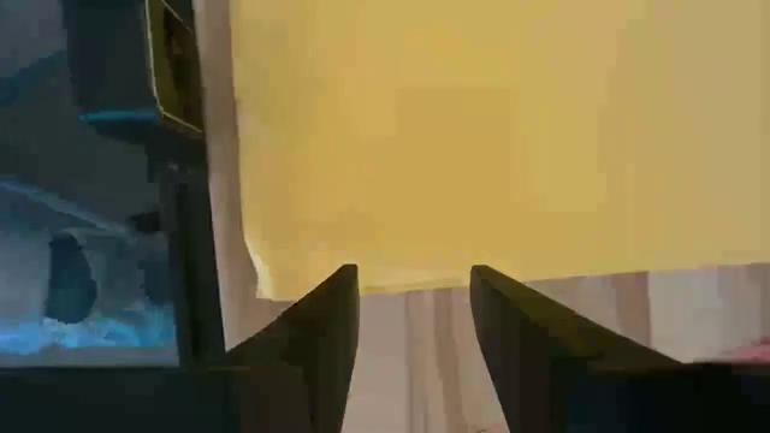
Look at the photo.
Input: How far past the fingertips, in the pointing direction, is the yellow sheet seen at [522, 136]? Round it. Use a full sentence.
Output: The approach-axis offset between the TCP and the yellow sheet seen at [522, 136] is 4 inches.
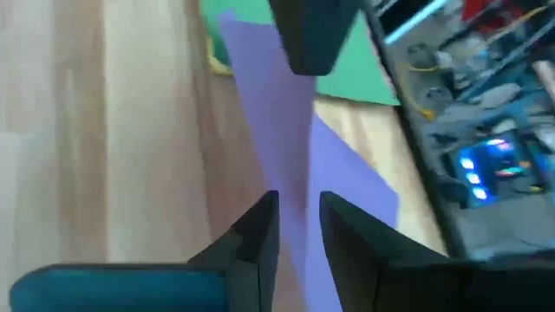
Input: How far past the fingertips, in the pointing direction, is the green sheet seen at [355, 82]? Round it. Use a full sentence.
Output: The approach-axis offset between the TCP and the green sheet seen at [355, 82] is 13 inches.
